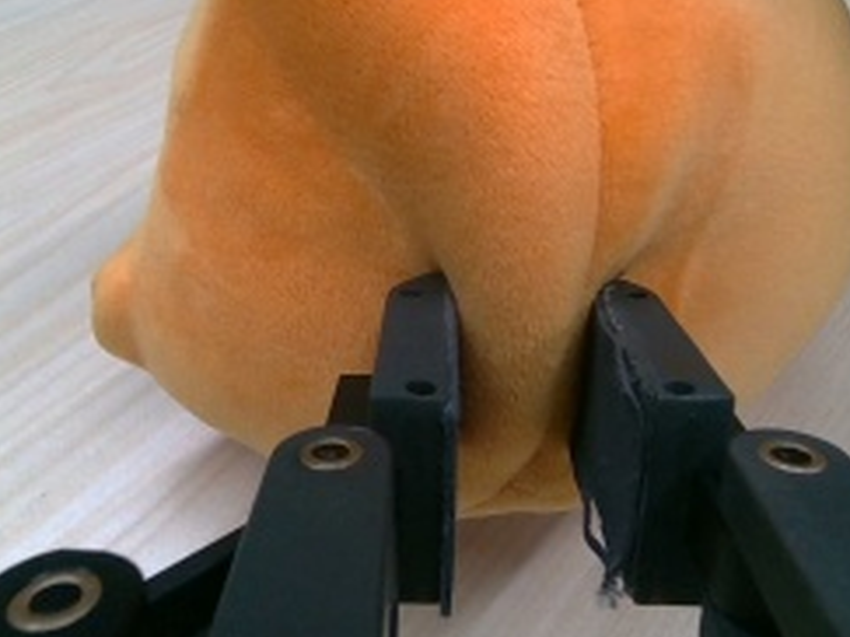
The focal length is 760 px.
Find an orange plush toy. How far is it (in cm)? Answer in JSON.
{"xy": [526, 92], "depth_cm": 8.3}
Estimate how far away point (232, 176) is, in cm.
10.0
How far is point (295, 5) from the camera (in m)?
0.088
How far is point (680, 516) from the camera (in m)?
0.078
